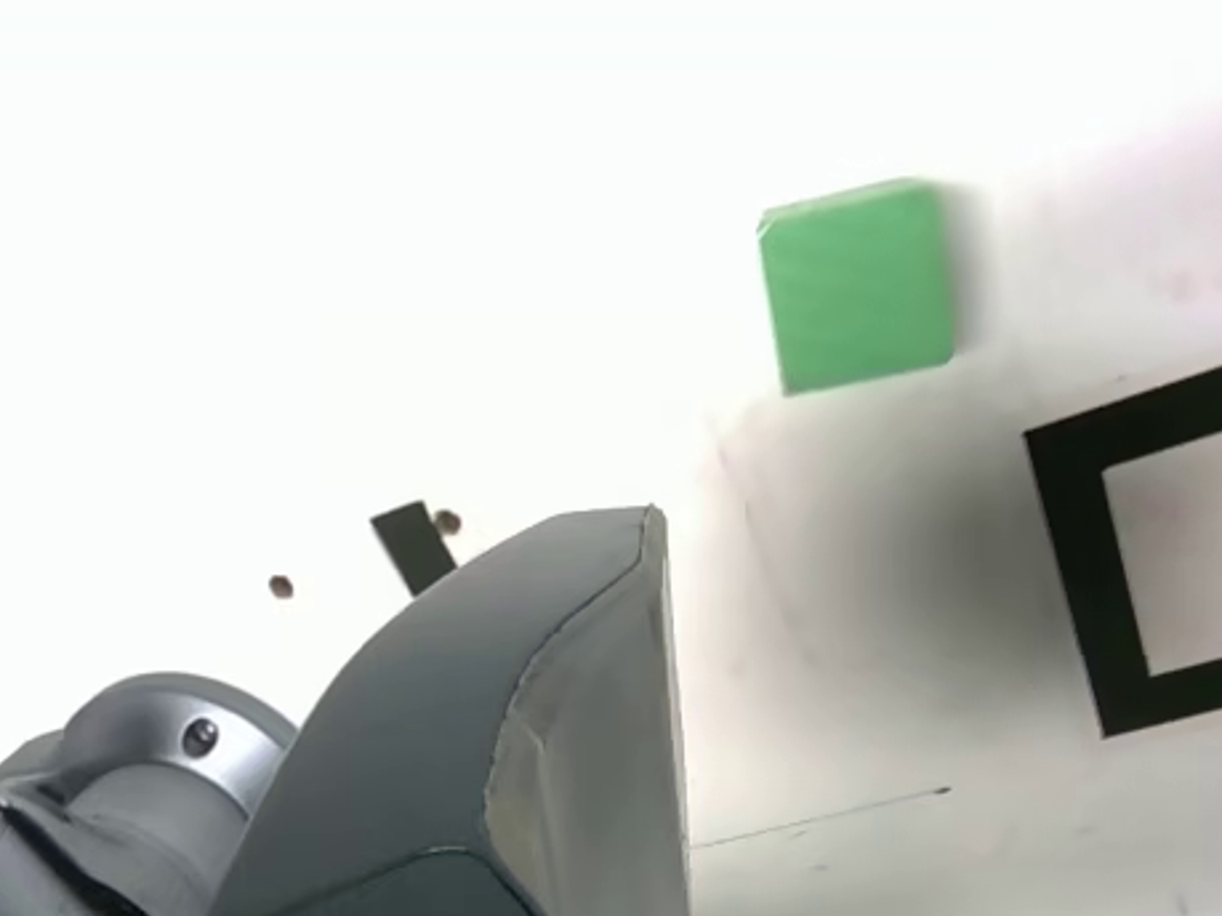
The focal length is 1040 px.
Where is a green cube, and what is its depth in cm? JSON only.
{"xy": [858, 272], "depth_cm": 23.4}
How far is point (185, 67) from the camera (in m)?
0.270
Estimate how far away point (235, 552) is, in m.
0.336
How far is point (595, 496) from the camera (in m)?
0.311
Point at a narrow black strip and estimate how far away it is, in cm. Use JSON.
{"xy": [408, 533], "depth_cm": 32.5}
